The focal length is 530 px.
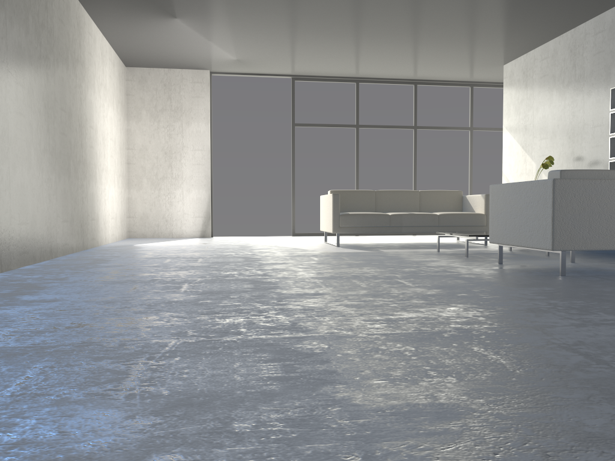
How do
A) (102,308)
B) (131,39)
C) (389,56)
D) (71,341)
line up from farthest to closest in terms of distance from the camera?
(389,56), (131,39), (102,308), (71,341)

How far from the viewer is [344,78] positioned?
27.4 ft

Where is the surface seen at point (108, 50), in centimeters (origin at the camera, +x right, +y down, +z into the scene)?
(-248, -224, 662)

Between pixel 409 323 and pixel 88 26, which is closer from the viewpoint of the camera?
pixel 409 323

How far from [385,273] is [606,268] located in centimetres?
161

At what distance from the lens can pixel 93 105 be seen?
586 cm

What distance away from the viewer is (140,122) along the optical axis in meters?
7.82

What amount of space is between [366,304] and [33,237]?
2.94 meters

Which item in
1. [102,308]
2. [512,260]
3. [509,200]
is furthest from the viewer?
[512,260]

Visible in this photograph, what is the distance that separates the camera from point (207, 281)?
304 cm

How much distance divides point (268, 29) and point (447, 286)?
439 cm

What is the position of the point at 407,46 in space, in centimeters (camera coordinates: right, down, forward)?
(128, -235, 681)

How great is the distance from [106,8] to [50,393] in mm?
5303

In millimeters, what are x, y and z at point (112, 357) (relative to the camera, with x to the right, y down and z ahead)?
(-534, 348, 1458)

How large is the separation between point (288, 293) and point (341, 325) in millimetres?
736

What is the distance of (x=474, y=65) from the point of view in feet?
25.3

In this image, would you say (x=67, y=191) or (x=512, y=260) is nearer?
(x=512, y=260)

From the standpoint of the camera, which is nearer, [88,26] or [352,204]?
[88,26]

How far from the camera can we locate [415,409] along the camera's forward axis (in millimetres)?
1075

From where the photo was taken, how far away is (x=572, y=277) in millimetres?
3204

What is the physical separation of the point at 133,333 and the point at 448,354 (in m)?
1.00

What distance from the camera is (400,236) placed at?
8.18 m

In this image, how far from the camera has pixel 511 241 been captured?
369cm
